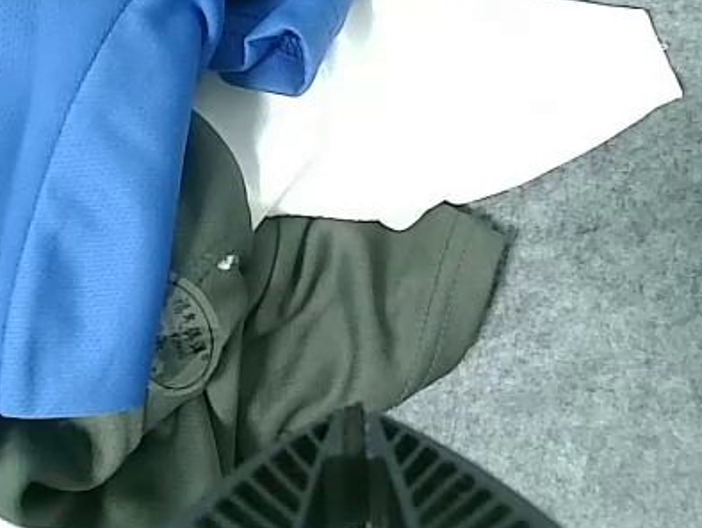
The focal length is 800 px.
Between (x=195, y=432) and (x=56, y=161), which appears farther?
(x=195, y=432)

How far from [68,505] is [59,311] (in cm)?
6.4

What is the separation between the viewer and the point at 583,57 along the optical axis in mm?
253

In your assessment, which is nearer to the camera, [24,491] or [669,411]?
[24,491]

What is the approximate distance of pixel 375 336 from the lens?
0.25 m

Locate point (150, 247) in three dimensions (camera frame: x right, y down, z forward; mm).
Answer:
(-51, -4, 210)

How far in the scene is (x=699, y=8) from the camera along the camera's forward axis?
0.25 metres

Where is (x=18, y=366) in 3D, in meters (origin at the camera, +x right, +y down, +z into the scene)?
(-0.081, 0.025, 0.204)

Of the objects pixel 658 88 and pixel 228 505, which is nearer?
pixel 228 505

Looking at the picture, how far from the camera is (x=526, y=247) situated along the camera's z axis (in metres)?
0.26

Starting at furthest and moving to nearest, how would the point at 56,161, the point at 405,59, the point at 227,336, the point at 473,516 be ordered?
the point at 405,59 > the point at 227,336 > the point at 56,161 > the point at 473,516

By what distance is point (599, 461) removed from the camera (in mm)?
252

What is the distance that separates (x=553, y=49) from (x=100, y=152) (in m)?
0.14

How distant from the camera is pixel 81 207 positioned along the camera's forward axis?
0.682ft

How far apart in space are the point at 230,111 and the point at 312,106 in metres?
0.03

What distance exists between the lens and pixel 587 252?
0.26 m

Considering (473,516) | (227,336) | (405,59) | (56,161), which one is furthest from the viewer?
(405,59)

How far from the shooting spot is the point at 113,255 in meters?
0.21

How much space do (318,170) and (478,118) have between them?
0.05 m

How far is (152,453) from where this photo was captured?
24.1cm

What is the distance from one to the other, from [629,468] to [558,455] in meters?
0.02

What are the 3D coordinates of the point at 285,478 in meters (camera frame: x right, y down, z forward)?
(-0.009, 0.030, 0.111)

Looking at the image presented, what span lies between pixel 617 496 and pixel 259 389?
120 millimetres
